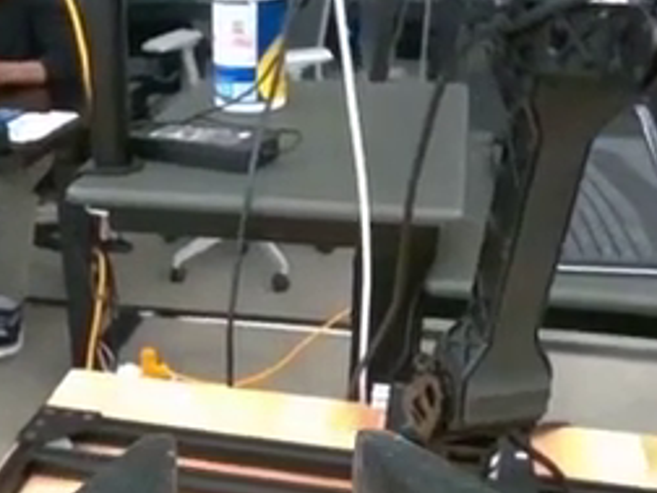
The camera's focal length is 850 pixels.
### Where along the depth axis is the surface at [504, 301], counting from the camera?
59.1 cm or so.

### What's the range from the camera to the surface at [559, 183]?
55.3 cm or so.

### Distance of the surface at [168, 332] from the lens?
I'd say 274.9 cm.

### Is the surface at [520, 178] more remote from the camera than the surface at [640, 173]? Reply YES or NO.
NO

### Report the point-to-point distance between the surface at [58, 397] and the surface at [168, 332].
Estimated: 196.0 cm.

